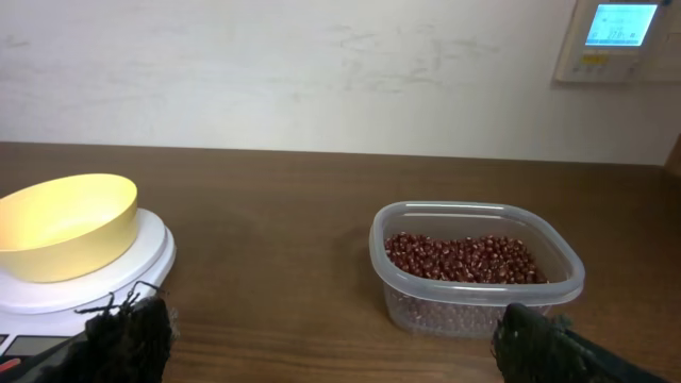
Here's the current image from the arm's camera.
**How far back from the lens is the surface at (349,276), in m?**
0.354 m

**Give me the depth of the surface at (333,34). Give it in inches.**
21.0 in

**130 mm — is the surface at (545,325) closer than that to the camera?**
yes

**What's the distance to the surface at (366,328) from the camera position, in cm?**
29.7 cm

